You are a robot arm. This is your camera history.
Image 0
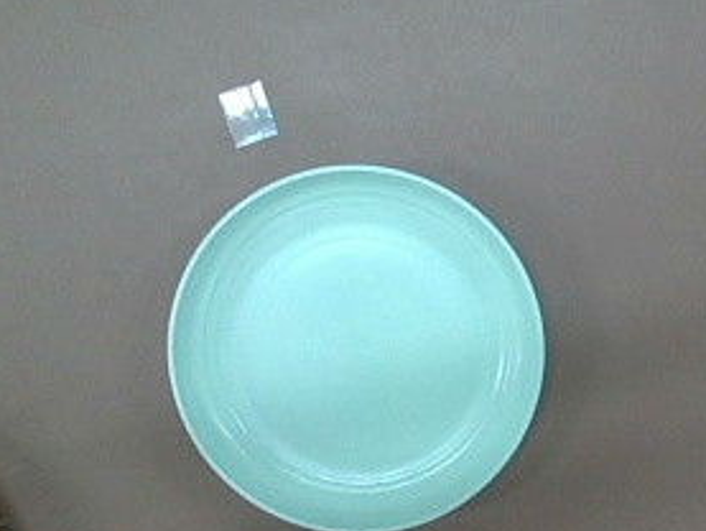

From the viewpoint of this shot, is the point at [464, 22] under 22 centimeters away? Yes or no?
No

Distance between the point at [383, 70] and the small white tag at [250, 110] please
Approximately 7.4 centimeters

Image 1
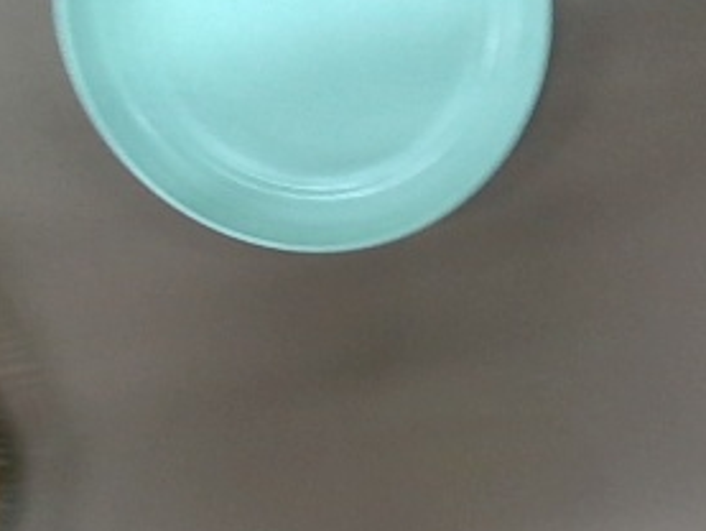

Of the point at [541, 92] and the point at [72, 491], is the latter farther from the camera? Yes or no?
Yes

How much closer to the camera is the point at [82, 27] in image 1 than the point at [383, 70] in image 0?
11.2 centimeters

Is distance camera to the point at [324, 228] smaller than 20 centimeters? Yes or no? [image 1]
No

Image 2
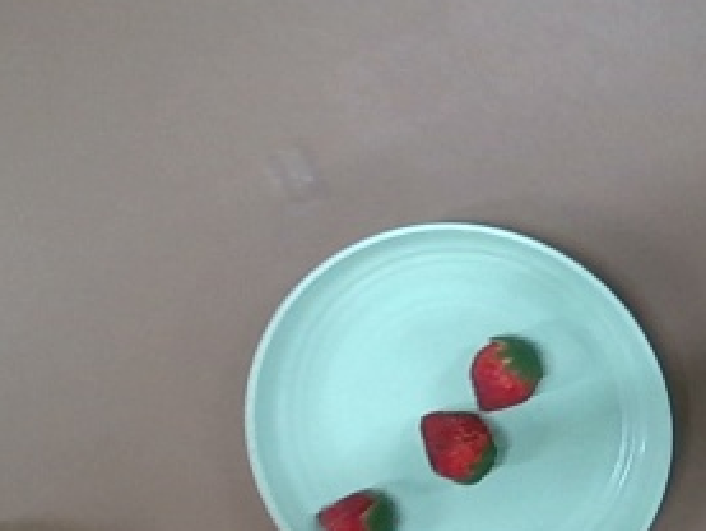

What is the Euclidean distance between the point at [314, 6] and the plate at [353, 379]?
Approximately 17.3 centimeters

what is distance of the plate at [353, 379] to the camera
Approximately 48.0 centimeters

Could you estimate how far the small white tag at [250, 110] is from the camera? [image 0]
Approximately 54.2 centimeters

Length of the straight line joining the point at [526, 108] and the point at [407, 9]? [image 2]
Approximately 6.9 centimeters

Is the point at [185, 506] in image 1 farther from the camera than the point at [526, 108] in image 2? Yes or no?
Yes

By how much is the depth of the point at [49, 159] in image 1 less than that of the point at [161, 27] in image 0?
7.5 centimeters

